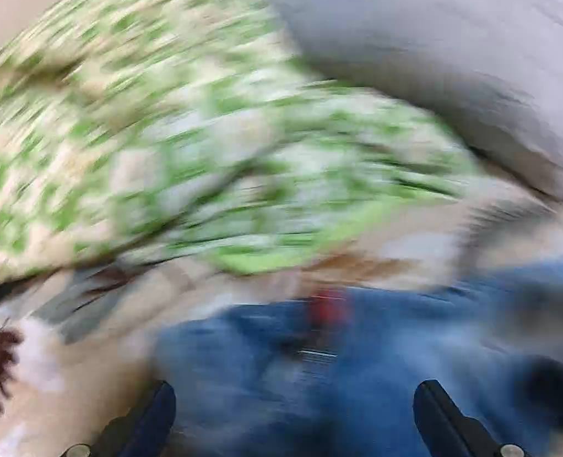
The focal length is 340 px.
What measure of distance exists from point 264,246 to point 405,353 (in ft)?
0.480

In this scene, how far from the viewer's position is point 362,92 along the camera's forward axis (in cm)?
36.2

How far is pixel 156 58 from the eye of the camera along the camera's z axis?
0.955 ft

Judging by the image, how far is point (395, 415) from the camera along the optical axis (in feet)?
0.521

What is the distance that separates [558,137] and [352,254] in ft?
1.012

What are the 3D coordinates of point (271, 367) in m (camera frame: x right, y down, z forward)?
(-0.006, 0.083, 0.190)

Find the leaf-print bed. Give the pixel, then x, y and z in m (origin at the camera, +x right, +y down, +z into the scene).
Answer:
(17, 409), at (-0.227, 0.138, 0.190)

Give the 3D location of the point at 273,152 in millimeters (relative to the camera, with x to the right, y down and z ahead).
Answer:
(-7, -68, 297)

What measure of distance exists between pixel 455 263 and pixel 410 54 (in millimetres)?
231

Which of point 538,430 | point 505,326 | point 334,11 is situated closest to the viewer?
point 538,430

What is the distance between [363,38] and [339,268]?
0.258m

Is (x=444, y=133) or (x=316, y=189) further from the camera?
(x=444, y=133)

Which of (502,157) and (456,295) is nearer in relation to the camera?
(456,295)

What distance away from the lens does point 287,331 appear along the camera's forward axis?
0.206 m

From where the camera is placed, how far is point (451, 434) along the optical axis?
72 mm

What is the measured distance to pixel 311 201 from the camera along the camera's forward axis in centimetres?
29.5

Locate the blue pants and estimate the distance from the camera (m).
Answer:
(348,436), 0.155 m

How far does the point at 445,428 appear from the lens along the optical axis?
0.248 feet

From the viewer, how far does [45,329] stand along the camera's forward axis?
0.223 metres
